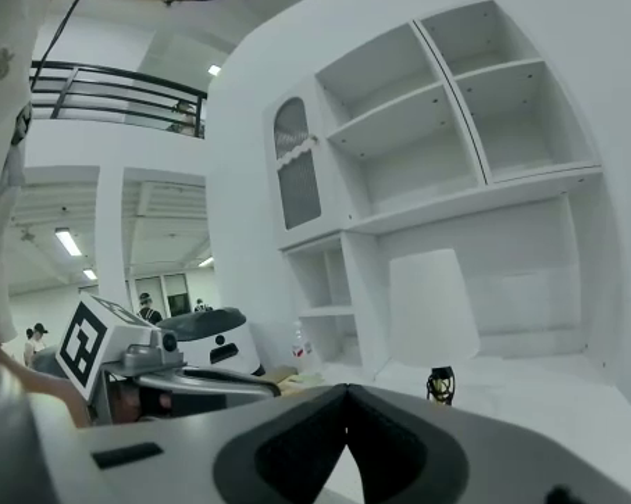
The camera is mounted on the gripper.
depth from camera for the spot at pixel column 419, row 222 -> Maybe 670 millimetres.
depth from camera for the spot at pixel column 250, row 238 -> Maybe 1424 millimetres.
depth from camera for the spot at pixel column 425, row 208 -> Maybe 514 millimetres.
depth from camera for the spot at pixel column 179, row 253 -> Maybe 3885 millimetres.
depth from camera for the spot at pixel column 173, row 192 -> Maybe 2467 millimetres.
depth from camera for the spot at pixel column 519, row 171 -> Maybe 477 millimetres.
